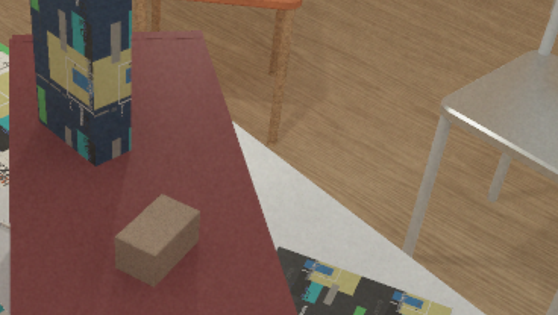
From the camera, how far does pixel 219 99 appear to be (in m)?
0.848

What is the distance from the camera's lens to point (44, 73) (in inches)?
29.14

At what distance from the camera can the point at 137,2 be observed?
217.3 cm

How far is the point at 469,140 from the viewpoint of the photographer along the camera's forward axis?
2.582 meters

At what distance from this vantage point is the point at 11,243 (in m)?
0.655
